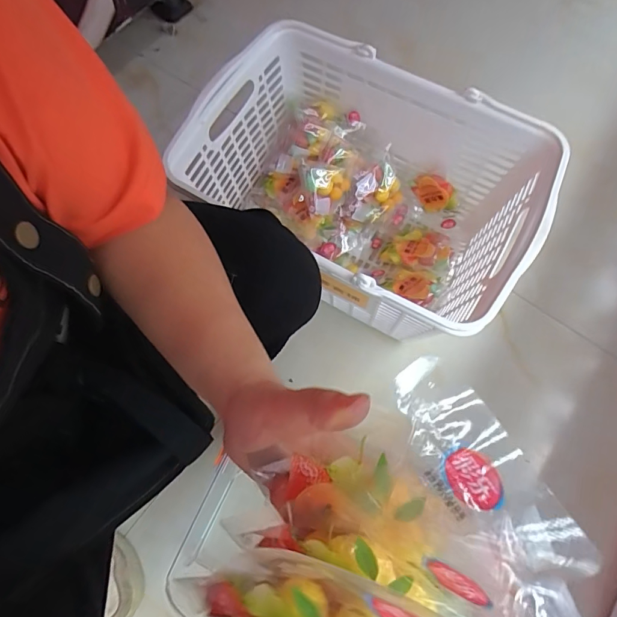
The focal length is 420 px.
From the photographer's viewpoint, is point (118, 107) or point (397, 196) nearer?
point (118, 107)

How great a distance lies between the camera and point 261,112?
0.646m

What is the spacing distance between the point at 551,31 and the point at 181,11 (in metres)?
0.916

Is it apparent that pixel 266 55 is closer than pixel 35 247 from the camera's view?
No

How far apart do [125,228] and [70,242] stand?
0.146ft

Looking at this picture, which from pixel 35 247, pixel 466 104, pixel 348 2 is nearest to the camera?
pixel 35 247

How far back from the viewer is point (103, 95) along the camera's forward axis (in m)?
0.251

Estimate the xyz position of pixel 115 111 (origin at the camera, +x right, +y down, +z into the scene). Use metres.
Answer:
(-0.118, -0.120, 0.258)

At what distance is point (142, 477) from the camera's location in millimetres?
373

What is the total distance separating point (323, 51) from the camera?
594 mm

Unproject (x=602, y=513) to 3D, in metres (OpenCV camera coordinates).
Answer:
(0.417, 0.291, 0.599)

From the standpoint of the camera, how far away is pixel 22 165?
0.209 meters

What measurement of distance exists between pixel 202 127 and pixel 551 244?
1.915ft

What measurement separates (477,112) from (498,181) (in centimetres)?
10.6

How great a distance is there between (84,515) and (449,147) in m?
0.622

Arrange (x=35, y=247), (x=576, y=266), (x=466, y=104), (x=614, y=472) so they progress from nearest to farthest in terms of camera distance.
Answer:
(x=35, y=247) < (x=466, y=104) < (x=614, y=472) < (x=576, y=266)

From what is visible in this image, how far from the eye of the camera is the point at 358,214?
0.666 meters

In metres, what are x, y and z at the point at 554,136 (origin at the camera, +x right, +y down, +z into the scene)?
(0.297, -0.208, 0.511)

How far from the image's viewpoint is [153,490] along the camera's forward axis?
0.377 meters

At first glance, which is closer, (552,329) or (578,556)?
(578,556)

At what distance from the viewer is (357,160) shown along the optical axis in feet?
2.165

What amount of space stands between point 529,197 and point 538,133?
0.079m

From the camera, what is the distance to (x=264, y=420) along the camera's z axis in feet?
0.651
